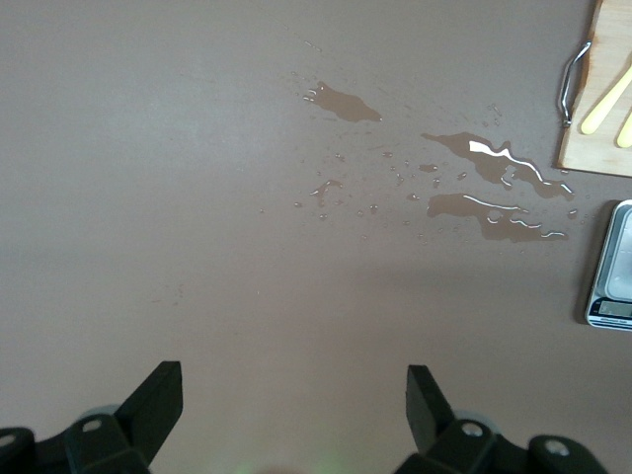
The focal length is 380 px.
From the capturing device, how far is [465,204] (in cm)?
59.1

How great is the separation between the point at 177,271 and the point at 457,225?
1.488ft

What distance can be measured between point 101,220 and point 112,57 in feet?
0.81

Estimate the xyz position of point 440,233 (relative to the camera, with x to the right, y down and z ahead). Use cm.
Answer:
(19.1, -1.2, 60.0)

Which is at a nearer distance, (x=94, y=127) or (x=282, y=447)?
(x=94, y=127)

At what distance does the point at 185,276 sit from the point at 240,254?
0.10 m

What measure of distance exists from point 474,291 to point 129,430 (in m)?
0.59

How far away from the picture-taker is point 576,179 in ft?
1.90

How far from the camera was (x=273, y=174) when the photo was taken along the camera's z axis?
58.7cm

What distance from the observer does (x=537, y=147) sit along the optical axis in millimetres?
571

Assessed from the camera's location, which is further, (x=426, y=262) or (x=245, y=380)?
(x=245, y=380)

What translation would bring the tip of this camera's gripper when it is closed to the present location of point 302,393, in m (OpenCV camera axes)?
(-0.018, 0.201, 0.496)

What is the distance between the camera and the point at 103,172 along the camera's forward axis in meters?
0.59

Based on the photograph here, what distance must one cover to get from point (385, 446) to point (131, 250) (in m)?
0.55

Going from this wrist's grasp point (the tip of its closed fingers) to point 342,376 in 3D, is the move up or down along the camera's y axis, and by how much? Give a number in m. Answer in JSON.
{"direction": "down", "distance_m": 0.169}

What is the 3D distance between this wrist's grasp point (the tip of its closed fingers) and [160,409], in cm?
5.6

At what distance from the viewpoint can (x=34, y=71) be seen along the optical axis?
56.3 cm

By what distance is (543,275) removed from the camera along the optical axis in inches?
24.04

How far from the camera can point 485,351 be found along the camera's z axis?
0.64 m

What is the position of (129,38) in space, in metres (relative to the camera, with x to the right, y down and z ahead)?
(-0.275, -0.296, 0.551)

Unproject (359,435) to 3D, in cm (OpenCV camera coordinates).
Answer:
(7.2, 34.5, 67.5)

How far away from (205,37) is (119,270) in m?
0.39

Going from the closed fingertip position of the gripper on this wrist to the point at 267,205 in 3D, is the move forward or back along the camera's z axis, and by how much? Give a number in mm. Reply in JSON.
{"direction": "forward", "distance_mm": 433}

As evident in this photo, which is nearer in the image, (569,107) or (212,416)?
(569,107)

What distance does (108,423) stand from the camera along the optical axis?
0.11m
